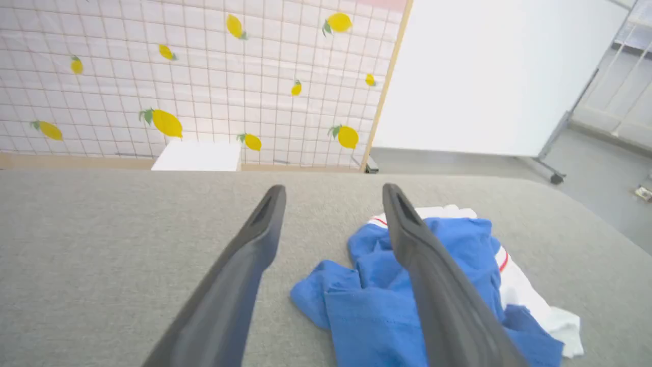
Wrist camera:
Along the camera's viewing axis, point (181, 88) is 721 mm out.
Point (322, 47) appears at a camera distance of 730 mm.
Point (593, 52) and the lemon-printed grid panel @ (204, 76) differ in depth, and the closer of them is the lemon-printed grid panel @ (204, 76).
